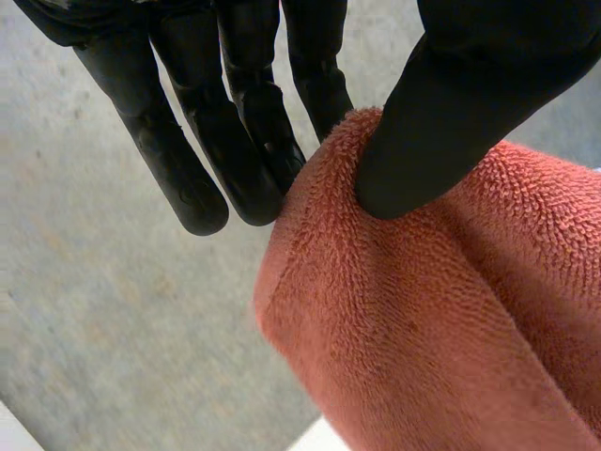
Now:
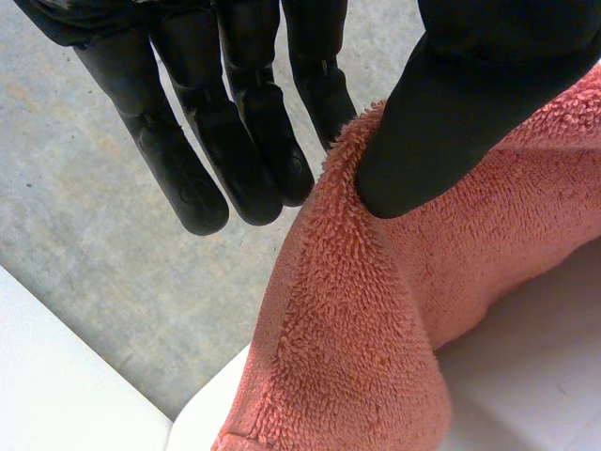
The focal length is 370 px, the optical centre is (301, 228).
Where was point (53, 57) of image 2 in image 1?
[90, 213]
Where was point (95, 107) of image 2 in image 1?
[122, 257]
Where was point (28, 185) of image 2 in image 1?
[50, 329]
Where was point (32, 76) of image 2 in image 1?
[69, 230]
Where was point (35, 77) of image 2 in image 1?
[72, 230]
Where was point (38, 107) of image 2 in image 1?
[70, 257]
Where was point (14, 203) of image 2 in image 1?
[34, 347]
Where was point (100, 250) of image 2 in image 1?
[110, 393]
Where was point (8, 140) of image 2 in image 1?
[39, 287]
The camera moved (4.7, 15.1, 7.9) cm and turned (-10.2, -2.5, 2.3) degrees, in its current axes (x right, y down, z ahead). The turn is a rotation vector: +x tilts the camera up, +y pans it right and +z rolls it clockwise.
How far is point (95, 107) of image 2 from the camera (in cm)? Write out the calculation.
In image 1: (122, 257)
Lens distortion: small
Corrected for the turn = (122, 257) rotated by (10.2, 2.5, -2.3) degrees = (141, 198)
Parallax in y = 198 − 107 = 91 px
Pixels from centre = 198 − 228 = -30 px
Depth = (focal length × move down − pixels from centre × move ahead) ÷ parallax = (370 × 15.1 − (-30) × 7.9) ÷ 91 = (5587 − (-237)) ÷ 91 = 5824 ÷ 91 = 64.0 cm
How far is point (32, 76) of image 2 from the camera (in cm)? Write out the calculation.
In image 1: (69, 230)
Lens distortion: small
Corrected for the turn = (69, 230) rotated by (10.2, 2.5, -2.3) degrees = (87, 173)
Parallax in y = 173 − 76 = 97 px
Pixels from centre = 173 − 228 = -55 px
Depth = (focal length × move down − pixels from centre × move ahead) ÷ parallax = (370 × 15.1 − (-55) × 7.9) ÷ 97 = (5587 − (-434.5)) ÷ 97 = 6021.5 ÷ 97 = 62.1 cm
